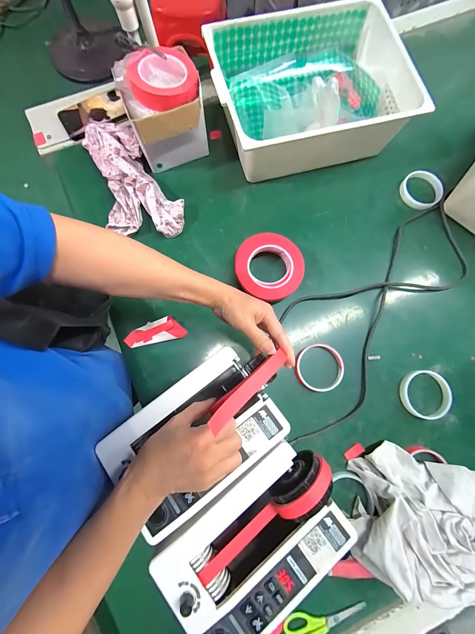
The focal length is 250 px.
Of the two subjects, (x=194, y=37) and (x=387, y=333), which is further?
(x=194, y=37)

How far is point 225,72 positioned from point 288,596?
857mm

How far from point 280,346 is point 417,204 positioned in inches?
19.08

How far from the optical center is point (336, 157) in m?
0.517

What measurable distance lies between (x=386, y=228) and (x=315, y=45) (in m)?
0.420

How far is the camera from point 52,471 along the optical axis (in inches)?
8.43

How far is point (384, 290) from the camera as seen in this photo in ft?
1.620

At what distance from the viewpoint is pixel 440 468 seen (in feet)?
1.352

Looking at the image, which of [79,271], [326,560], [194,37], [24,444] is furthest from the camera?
[194,37]

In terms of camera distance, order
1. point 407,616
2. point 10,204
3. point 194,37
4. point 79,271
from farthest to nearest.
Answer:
point 194,37 → point 407,616 → point 79,271 → point 10,204

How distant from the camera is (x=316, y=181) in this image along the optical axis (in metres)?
0.543

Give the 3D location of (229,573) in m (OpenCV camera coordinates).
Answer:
(-0.009, 0.309, 0.308)

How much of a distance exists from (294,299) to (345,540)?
35.4 centimetres

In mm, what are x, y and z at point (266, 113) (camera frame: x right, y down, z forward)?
(50, -352, 441)

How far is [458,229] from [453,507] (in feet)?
1.693

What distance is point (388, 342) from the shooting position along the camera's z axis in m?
0.479

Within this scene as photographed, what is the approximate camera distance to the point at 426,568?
14.15 inches

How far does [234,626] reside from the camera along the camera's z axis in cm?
27.0

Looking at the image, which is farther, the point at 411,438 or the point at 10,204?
the point at 411,438

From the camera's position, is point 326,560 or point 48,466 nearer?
point 48,466

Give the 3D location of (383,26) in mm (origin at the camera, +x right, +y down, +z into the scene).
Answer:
(291, -576, 506)

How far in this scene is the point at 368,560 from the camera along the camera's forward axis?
14.94 inches

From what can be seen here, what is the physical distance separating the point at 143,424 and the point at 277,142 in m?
0.479
